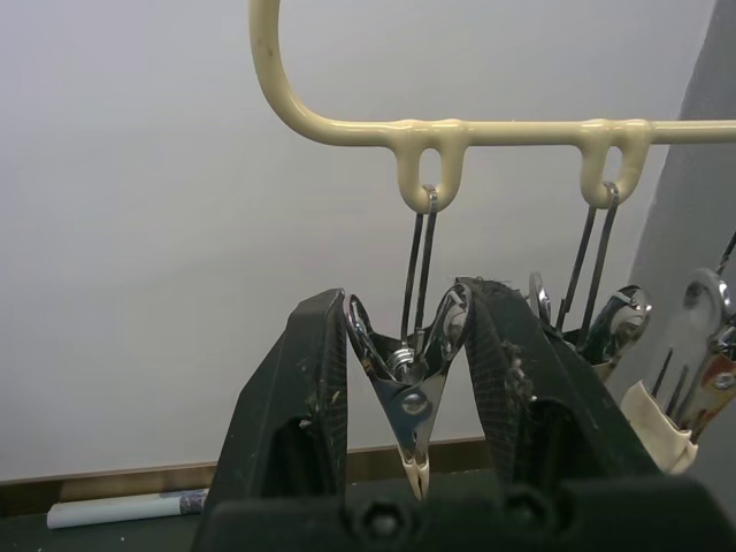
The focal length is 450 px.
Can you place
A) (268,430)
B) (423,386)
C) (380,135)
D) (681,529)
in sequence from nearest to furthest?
1. (681,529)
2. (268,430)
3. (423,386)
4. (380,135)

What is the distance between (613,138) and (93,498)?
1.127 m

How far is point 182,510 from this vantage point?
0.904m

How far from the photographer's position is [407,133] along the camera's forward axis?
0.138 m

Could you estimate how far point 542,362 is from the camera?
70 millimetres

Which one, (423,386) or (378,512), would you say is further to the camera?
(423,386)

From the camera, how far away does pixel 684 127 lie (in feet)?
0.511

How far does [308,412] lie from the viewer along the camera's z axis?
6.6 cm

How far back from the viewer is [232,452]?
6.2 centimetres

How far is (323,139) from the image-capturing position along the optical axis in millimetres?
138

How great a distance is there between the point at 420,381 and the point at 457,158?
7.2cm

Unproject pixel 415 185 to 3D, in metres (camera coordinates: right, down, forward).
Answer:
(0.013, -0.028, 0.141)

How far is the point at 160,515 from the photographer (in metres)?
0.903

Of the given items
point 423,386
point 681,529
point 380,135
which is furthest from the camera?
point 380,135

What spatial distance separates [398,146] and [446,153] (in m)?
0.015

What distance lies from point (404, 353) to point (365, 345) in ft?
0.035

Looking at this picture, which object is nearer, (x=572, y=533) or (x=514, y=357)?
(x=572, y=533)

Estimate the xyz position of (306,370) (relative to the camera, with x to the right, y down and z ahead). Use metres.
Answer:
(-0.011, 0.015, 0.072)

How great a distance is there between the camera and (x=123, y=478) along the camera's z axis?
2.991 feet

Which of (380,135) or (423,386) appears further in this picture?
(380,135)

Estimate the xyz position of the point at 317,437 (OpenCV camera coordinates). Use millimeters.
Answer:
(-8, 24, 66)

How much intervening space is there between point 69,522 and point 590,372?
3.728 ft

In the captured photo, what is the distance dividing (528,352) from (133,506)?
1068 millimetres
